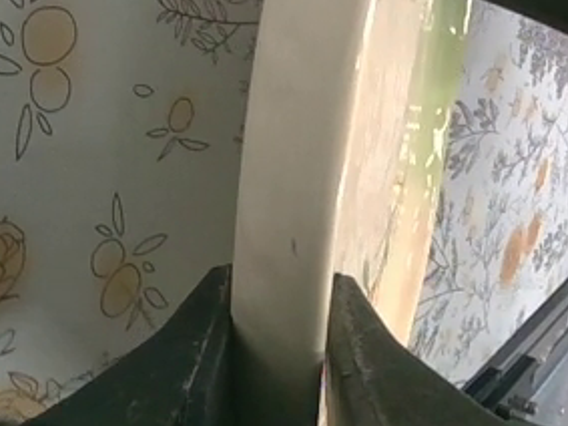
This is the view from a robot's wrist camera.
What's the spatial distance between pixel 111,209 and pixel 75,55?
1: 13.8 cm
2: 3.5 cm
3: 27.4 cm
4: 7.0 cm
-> 2: 3.5 cm
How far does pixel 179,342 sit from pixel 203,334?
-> 0.5 cm
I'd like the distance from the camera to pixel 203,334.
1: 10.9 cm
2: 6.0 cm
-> 1: 10.9 cm
